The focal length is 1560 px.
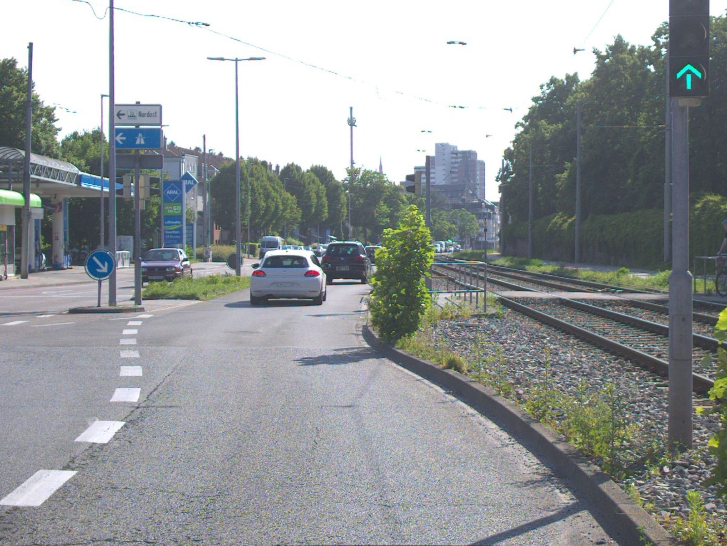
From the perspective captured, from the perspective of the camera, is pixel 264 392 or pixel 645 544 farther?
pixel 264 392

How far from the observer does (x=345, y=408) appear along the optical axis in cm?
1465

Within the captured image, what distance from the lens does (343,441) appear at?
479 inches

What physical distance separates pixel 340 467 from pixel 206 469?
936 mm

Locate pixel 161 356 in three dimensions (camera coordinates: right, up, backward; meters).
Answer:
(-2.72, -1.11, -20.99)

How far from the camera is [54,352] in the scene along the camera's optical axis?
21.7 metres

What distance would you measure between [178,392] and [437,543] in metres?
8.29

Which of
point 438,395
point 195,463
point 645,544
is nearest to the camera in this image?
point 645,544

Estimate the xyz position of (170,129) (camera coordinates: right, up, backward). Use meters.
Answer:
(-4.59, 3.37, -36.94)

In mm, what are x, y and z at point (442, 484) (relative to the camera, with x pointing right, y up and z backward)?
(512, -1361, -10095)

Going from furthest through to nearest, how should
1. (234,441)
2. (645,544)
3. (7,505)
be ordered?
(234,441) → (7,505) → (645,544)

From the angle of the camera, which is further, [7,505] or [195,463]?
[195,463]

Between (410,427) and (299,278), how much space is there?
2469 cm

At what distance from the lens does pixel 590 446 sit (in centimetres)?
1073

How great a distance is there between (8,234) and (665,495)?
2533 inches

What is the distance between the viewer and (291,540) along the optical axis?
320 inches

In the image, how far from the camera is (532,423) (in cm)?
1244

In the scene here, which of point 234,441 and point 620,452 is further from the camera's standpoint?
point 234,441

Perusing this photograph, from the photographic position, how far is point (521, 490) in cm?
982

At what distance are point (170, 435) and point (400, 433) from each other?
188 centimetres

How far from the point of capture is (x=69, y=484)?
995 centimetres

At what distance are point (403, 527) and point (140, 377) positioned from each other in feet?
31.4

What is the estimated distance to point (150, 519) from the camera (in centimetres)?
876
